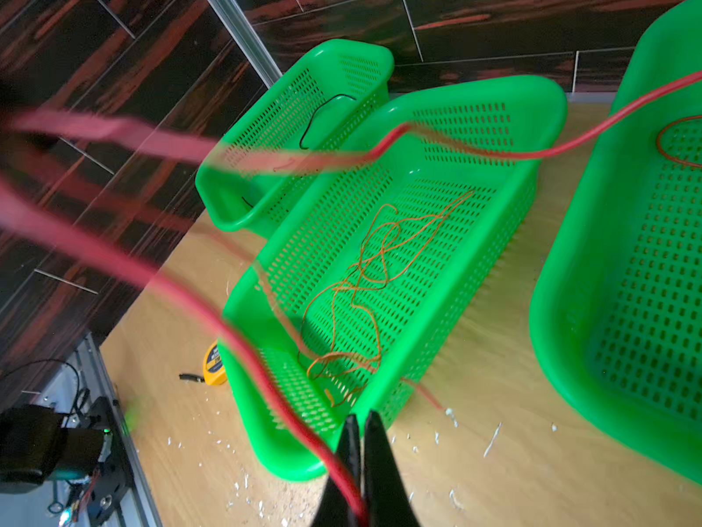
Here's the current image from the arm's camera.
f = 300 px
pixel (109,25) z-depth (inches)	22.3
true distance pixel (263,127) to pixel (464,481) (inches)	24.2
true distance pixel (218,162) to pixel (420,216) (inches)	16.5
